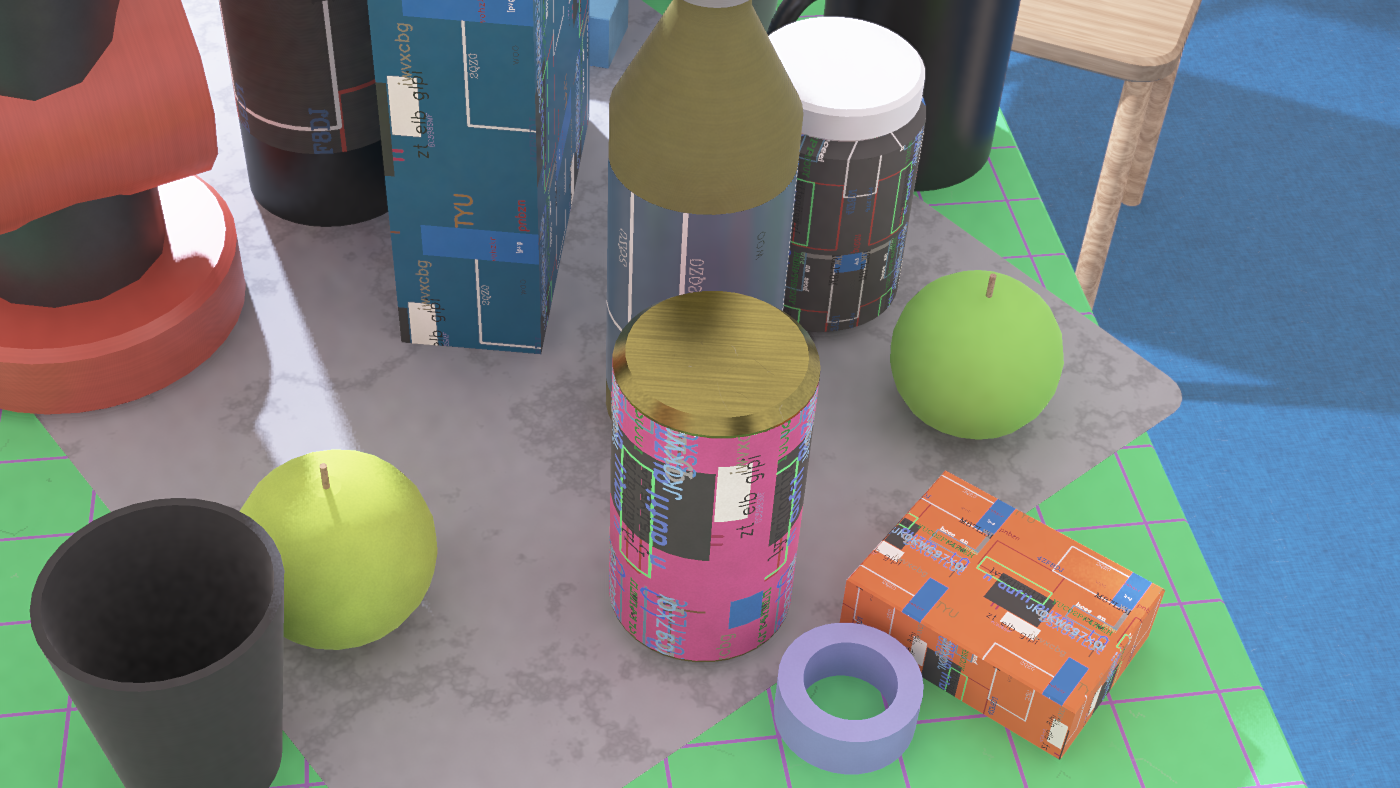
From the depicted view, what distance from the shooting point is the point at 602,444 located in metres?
0.699

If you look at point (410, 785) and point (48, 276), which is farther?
point (48, 276)

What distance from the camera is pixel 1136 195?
90.71 inches

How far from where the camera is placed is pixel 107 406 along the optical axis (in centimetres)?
69.5

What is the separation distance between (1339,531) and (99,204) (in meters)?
1.575

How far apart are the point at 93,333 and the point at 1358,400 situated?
5.632 ft

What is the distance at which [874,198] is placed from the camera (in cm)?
69.7

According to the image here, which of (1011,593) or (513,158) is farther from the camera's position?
(513,158)

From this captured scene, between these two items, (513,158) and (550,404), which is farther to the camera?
(550,404)

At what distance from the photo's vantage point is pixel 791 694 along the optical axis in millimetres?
596

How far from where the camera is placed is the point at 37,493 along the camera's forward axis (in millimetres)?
668

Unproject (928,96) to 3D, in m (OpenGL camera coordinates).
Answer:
(0.100, 0.131, -0.784)

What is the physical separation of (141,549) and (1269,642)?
1.483m

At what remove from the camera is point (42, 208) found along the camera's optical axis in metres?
0.648

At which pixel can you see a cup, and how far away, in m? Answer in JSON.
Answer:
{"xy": [167, 624], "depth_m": 0.580}

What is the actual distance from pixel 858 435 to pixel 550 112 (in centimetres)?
17.5

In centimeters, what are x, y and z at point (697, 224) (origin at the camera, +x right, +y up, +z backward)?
(-0.1, 5.8, -61.1)

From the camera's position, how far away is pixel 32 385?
0.681 m
